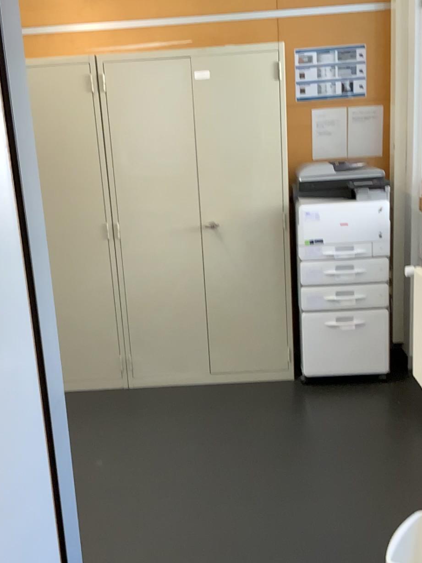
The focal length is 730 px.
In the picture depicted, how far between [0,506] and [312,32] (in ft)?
11.9

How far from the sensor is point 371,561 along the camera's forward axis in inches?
100.0

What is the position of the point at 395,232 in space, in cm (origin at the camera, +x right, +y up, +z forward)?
(104, 28, 416)

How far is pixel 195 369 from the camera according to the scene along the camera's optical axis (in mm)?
4330

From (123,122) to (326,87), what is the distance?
1269 mm

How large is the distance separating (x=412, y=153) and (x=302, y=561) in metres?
2.52

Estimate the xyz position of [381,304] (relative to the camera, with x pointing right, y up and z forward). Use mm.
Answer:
(953, -127, 4098)

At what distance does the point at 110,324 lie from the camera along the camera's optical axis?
14.1 feet

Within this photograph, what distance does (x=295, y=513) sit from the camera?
9.39ft

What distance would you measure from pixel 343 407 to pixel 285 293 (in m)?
0.73

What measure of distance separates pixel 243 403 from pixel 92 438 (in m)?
0.86

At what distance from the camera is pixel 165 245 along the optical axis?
419 cm

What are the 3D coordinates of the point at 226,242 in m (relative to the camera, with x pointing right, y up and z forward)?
(0.09, 0.22, 4.17)

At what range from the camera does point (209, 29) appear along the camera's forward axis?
440 cm

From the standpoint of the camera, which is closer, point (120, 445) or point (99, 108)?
point (120, 445)

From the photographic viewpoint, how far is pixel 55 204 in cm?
419

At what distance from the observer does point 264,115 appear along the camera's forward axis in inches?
158

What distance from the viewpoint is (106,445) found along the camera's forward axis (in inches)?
143

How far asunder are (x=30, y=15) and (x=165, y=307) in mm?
1916
